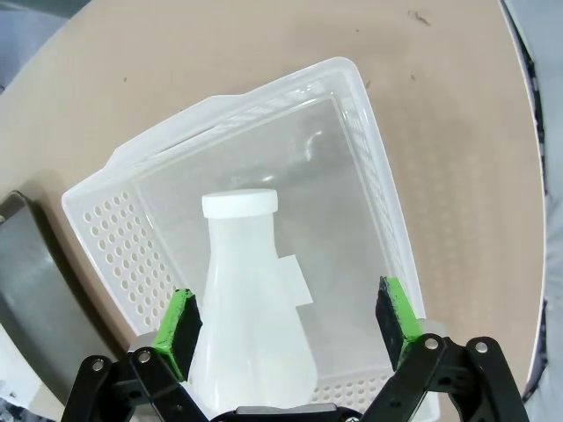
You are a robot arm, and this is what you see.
Query: What's the range from the camera to the flask at [251, 290]?
Result: 208 millimetres
Query: Hey, which is nearer the camera, pixel [517, 326] or pixel [308, 18]?
Result: pixel [308, 18]
Query: Let me know the depth of pixel [435, 227].
Result: 236 millimetres
